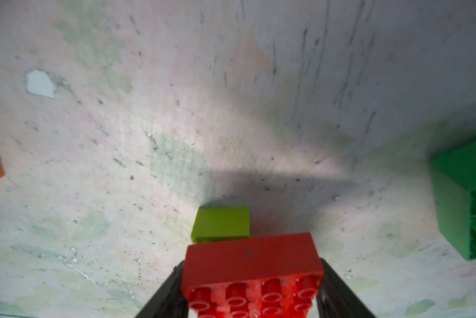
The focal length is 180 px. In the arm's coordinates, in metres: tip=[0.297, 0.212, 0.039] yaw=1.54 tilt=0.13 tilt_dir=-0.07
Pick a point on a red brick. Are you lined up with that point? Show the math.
Red brick: pixel (252, 256)
Going straight down, the gripper lands at: (249, 266)
Gap right in the image ≈ 0.001 m
Gap up in the image ≈ 0.019 m
Image right, in the arm's axes = (cos(yaw), sin(yaw)) = (cos(1.54), sin(1.54)) = (0.031, 1.000)
Image up, in the arm's axes = (-sin(yaw), cos(yaw)) = (-1.000, 0.031)
Move = gap right · image right + gap up · image up = 0.001 · (0.031, 1.000) + 0.019 · (-1.000, 0.031) = (-0.019, 0.002) m
New position = tip + move = (0.297, 0.212) + (-0.019, 0.002) = (0.278, 0.214) m
Length of the move = √((-0.019)² + 0.002²) = 0.019 m
Lined up (within 0.02 m)? 0.019 < 0.02, so yes
